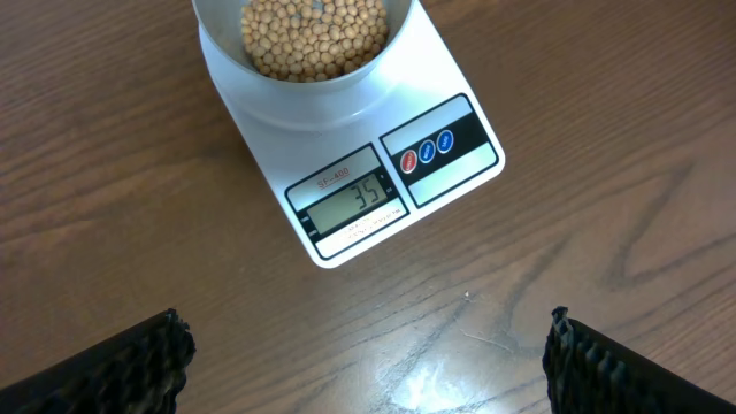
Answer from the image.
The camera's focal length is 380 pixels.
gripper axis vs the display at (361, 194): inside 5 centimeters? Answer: Yes
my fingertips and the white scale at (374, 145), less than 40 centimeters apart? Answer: Yes
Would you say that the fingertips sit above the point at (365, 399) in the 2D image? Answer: Yes
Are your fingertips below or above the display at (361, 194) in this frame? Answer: Below
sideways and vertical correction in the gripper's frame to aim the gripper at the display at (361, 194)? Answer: Left 0.006 meters, down 0.031 meters
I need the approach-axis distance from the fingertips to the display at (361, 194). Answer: 0.159 meters
